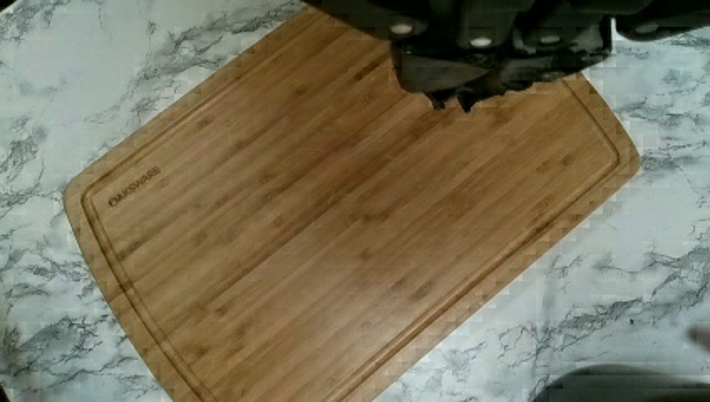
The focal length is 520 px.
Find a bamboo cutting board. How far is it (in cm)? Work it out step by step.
Location: (335, 226)
Opposite edges: (241, 54), (449, 332)
Apparent size = √((449 − 241)² + (332 − 54)²) = 347 px
Physical size ≈ 29.4 cm
Distance = focal length × physical size ÷ apparent size = 520 × 29.4 ÷ 347 = 44.1 cm
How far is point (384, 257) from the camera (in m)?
0.414
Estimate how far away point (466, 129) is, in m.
0.432
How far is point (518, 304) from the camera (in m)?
0.418
